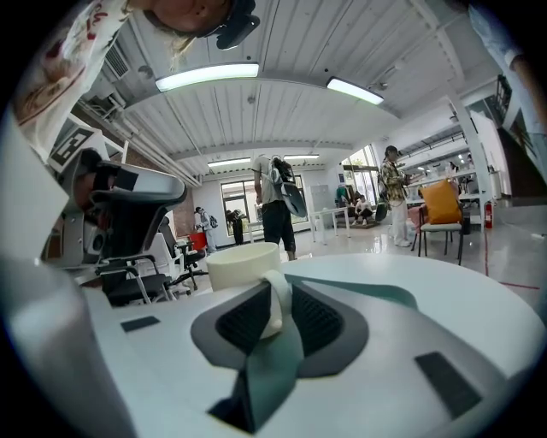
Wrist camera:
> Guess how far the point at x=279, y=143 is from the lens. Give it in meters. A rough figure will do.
3.4 m
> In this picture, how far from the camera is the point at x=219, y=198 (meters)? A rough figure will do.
4.5 m
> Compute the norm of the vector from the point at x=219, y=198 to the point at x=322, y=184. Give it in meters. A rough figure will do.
4.2 m
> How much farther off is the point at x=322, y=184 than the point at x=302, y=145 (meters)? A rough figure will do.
1.7 m
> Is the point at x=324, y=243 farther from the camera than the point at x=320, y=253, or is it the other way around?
the point at x=324, y=243
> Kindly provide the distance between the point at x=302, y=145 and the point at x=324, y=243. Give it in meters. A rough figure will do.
2.9 m
